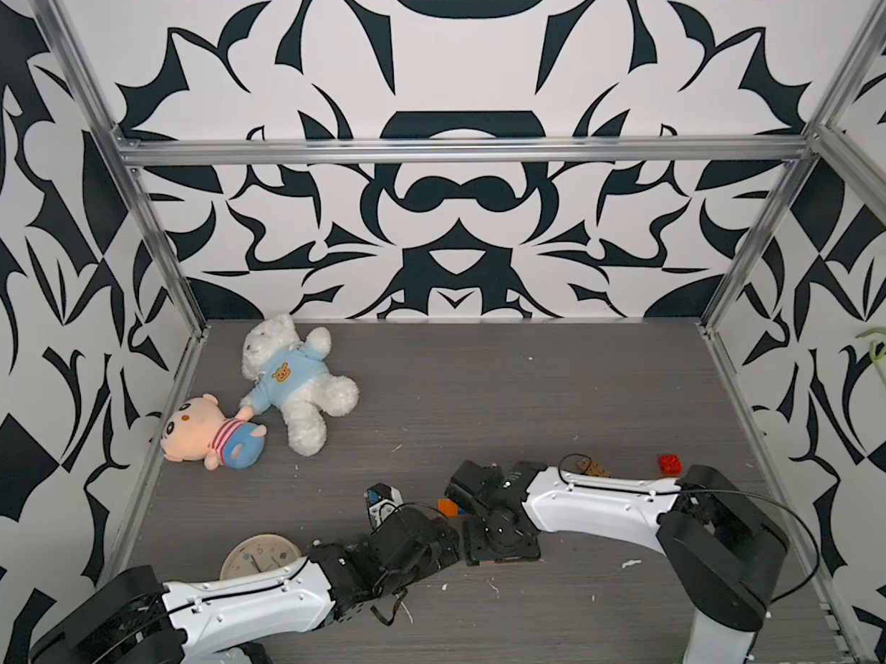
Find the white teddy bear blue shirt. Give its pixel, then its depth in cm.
(306, 392), 101.8 cm
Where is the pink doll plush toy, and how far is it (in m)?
(236, 441), 0.945 m
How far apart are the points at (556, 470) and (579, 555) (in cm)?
33.1
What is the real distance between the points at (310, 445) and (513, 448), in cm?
37.1
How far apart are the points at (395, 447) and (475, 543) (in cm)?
27.7
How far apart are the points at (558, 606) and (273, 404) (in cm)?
61.8
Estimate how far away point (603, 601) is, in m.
0.852
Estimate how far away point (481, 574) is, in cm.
87.0
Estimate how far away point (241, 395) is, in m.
1.044
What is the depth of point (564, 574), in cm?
87.9
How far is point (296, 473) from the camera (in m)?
0.988
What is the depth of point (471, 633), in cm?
81.8
